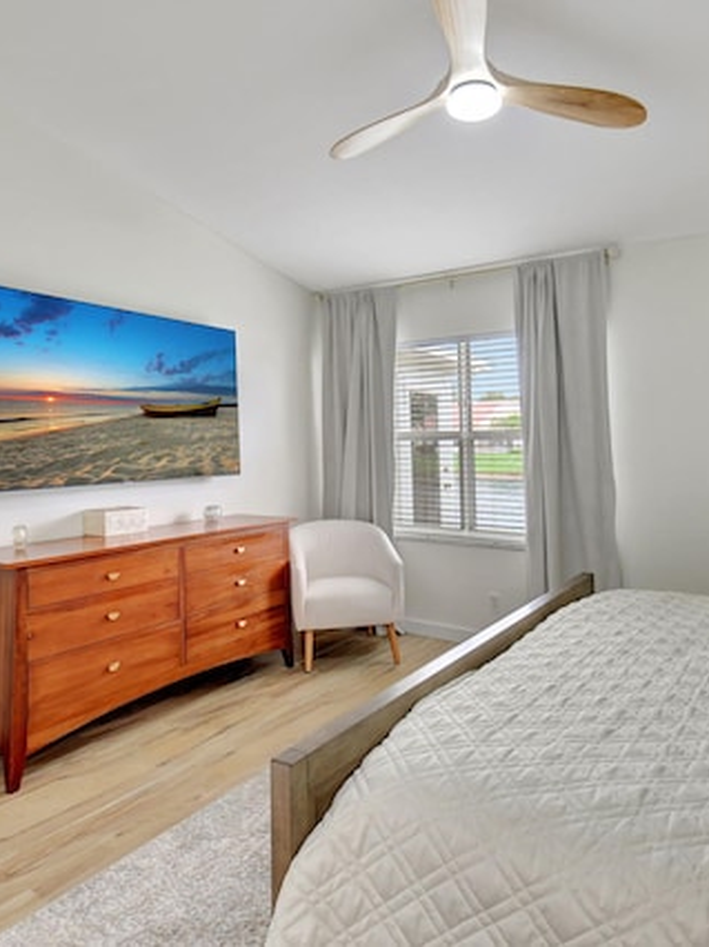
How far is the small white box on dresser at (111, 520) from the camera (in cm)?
311.1
